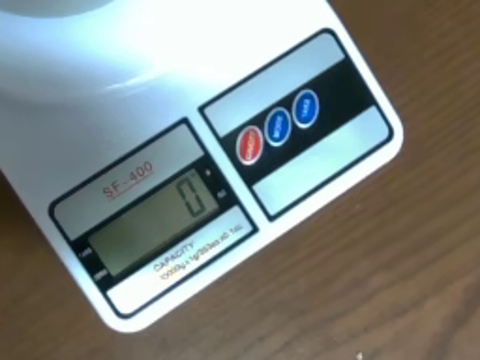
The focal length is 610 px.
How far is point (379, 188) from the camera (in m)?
0.274
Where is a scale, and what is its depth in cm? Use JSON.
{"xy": [180, 115], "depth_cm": 24.8}
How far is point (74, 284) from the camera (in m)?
0.260
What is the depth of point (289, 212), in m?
0.255
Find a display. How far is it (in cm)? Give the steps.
Pixel: (180, 201)
Opposite edges: (102, 258), (206, 187)
Span in the image = sqrt((206 - 102)^2 + (258 - 187)^2) = 126 px
True span: about 5.1 cm
Depth = focal length * true span / span in the image = 610 * 5.1 / 126 = 24.7 cm
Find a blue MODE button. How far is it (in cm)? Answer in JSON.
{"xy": [306, 105], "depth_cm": 25.5}
